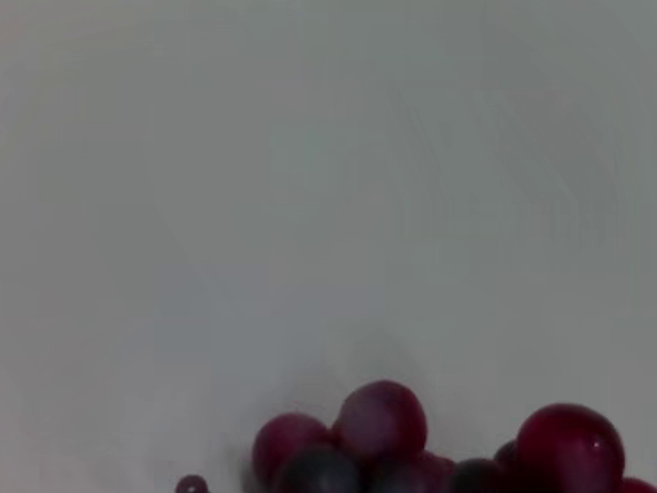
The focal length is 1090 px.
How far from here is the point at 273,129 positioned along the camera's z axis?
28.6cm

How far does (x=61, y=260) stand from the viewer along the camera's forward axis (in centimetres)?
25.2

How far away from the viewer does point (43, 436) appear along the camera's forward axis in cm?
22.9

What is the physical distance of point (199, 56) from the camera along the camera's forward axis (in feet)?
0.964

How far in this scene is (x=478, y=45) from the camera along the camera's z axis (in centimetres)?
31.9

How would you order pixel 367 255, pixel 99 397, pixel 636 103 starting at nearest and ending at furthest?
1. pixel 99 397
2. pixel 367 255
3. pixel 636 103

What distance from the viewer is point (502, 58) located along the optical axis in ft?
1.045

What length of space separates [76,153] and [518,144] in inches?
4.70

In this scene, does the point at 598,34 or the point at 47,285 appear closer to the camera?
the point at 47,285

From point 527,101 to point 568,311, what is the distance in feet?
0.221

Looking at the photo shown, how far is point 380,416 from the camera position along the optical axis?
0.222 meters

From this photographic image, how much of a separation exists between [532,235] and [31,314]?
0.128 m

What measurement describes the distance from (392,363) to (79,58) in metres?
0.115

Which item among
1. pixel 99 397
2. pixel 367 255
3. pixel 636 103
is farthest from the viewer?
pixel 636 103

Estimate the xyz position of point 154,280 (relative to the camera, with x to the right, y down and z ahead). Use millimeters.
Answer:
(-41, 8, 254)

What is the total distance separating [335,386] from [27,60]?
11.8 cm

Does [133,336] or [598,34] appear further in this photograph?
[598,34]

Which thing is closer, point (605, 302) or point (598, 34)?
point (605, 302)

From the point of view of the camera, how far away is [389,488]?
0.209m

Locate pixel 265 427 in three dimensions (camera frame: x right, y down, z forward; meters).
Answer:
(-0.013, 0.038, 0.230)

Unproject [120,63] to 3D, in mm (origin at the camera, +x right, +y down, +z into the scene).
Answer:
(-55, -49, 287)

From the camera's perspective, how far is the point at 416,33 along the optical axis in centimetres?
31.7

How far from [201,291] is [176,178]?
33 mm
